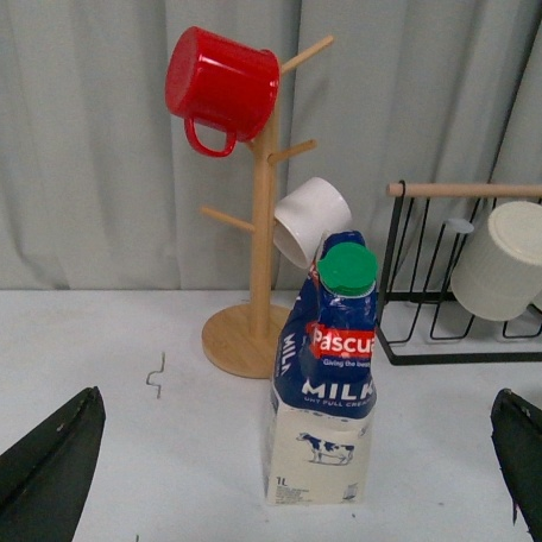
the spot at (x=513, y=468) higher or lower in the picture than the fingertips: lower
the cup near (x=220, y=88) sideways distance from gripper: 0.03 metres left
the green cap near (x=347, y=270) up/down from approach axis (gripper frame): 0.05 metres down
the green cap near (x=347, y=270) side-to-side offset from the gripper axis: 0.05 metres right
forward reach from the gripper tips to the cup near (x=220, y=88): 0.30 metres
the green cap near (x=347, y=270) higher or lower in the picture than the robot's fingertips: higher
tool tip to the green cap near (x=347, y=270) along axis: 0.15 metres
